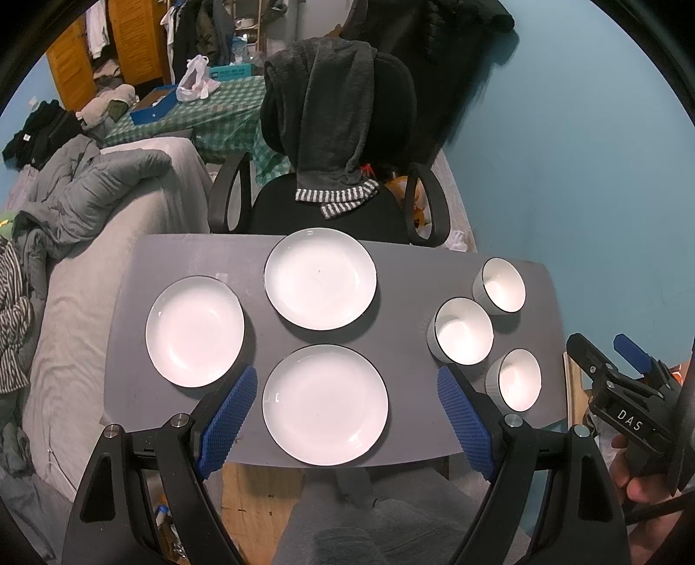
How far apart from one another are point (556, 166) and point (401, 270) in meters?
0.518

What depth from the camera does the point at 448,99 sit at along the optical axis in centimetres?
80.6

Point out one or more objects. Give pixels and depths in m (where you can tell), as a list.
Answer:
- grey table (404,283): 0.456 m
- grey sofa (78,278)
- black office chair (395,108): 0.606 m

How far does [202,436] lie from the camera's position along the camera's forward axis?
0.066 m

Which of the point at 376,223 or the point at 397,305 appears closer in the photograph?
the point at 397,305

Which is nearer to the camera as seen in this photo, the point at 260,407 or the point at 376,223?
the point at 260,407

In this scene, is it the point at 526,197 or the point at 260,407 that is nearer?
the point at 260,407

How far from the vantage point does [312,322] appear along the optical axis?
1.274 feet

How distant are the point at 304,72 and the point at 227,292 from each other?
1.926 ft

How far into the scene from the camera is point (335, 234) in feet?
1.417

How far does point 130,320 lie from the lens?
356 millimetres

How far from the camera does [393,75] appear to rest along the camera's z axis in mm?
531

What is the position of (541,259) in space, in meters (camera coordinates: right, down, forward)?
(0.520, -0.088, 0.570)

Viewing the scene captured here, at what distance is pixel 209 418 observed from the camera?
0.241 feet

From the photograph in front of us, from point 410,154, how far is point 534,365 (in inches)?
42.22

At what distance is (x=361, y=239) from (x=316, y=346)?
457mm

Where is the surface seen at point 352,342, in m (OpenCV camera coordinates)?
(0.009, 0.076, 0.407)

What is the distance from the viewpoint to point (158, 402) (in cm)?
32.0
